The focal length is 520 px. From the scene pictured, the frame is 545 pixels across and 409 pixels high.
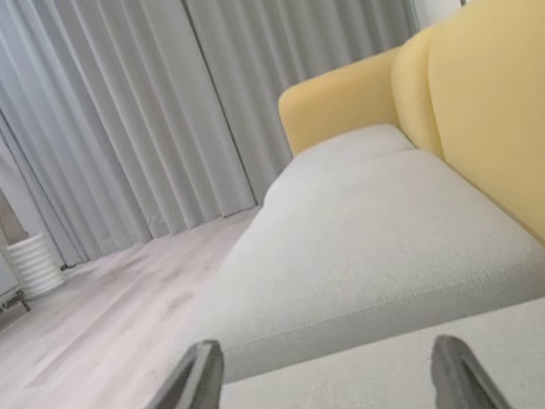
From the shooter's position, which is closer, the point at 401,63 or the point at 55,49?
the point at 401,63

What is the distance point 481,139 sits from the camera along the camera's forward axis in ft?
3.287

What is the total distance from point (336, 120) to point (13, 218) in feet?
7.409

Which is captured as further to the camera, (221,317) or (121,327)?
(121,327)

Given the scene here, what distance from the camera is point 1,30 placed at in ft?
13.154

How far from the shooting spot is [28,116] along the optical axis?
4107 millimetres

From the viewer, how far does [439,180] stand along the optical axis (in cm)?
108.3

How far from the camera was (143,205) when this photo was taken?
4155mm

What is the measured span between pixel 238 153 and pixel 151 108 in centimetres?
68.2

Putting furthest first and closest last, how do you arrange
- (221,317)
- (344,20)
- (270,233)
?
(344,20) > (270,233) > (221,317)

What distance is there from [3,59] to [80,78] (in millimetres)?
549

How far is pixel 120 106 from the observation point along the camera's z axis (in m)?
4.019

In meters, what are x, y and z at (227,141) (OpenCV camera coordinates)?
(-0.321, -0.437, 3.985)

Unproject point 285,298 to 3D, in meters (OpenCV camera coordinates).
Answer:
(0.017, 0.130, 0.713)

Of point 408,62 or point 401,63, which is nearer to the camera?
point 408,62

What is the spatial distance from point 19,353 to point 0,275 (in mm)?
894

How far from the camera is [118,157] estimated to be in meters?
4.106

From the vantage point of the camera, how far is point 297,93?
119.07 inches

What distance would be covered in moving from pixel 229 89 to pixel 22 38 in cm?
145.6

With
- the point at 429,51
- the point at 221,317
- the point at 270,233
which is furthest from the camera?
the point at 429,51

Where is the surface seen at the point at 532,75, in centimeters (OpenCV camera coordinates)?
(31.8, -15.8, 65.0)

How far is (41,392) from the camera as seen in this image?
175.6cm

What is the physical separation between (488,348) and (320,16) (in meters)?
3.638
